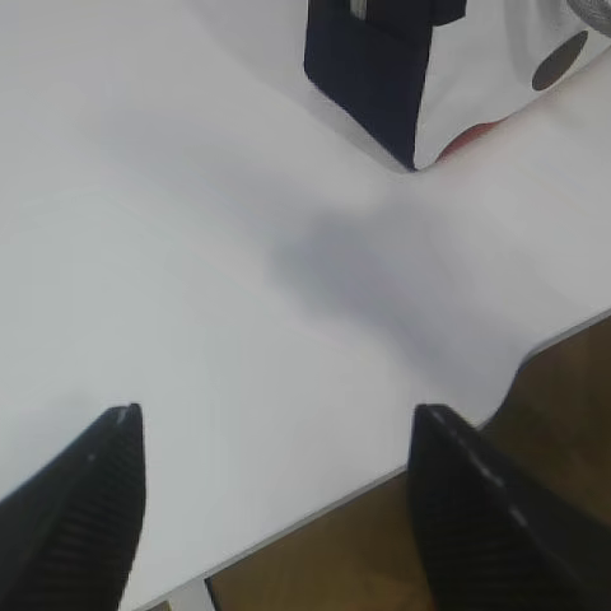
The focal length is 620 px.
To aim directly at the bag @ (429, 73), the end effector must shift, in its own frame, up.
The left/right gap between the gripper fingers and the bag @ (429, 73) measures 9.7 centimeters to the right.
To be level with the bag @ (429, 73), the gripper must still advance 31.1 centimeters.
